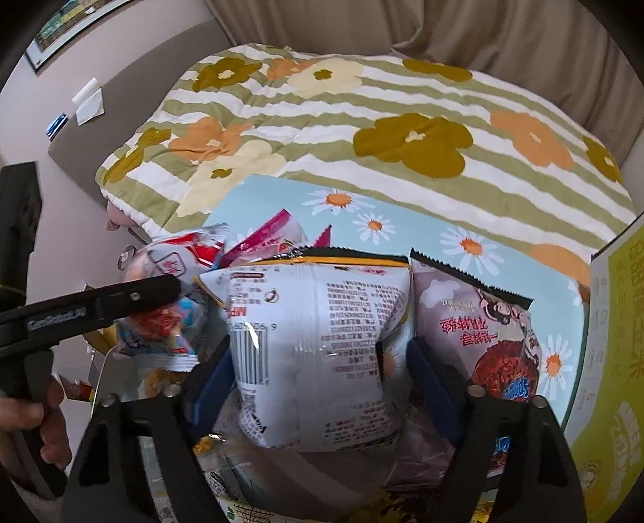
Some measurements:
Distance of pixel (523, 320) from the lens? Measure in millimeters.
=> 93 mm
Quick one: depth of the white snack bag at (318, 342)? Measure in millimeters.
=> 78 mm
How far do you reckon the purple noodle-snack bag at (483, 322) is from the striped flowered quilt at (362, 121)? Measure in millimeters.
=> 559 mm
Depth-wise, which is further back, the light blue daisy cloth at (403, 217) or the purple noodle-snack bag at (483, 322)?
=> The light blue daisy cloth
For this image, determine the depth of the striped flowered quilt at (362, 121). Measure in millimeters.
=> 496 mm
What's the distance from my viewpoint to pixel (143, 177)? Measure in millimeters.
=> 503 mm
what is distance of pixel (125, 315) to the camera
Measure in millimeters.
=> 101 mm
